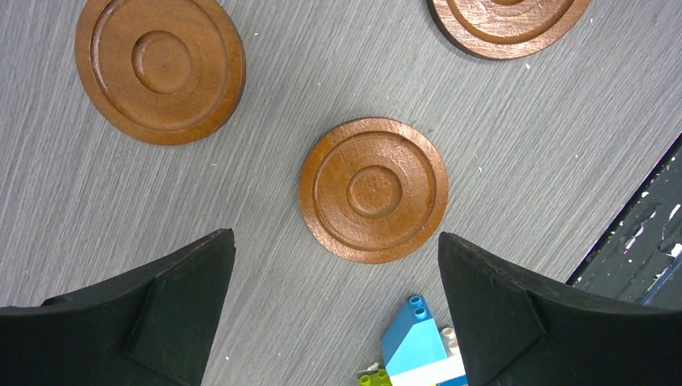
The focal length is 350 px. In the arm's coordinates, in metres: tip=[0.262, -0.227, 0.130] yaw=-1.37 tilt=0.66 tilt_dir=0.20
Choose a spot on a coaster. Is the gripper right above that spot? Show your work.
Coaster: at (372, 185)
Spot straight below the gripper: (337, 188)
Gap right in the picture ~ 0.026 m
Gap up in the picture ~ 0.002 m
Picture right, in the arm's axes = (cos(yaw), sin(yaw)) = (cos(-1.37), sin(-1.37)) = (0.199, -0.980)
Picture up, in the arm's axes = (-sin(yaw), cos(yaw)) = (0.980, 0.199)
Move = gap right * picture right + gap up * picture up = 0.026 * (0.199, -0.980) + 0.002 * (0.980, 0.199) = (0.007, -0.025) m
Target = tip + move = (0.262, -0.227) + (0.007, -0.025) = (0.269, -0.252) m
Distance to move = sqrt(0.007**2 + (-0.025)**2) = 0.026 m
Lined up (within 0.02 m)? 0.026 >= 0.02, so no
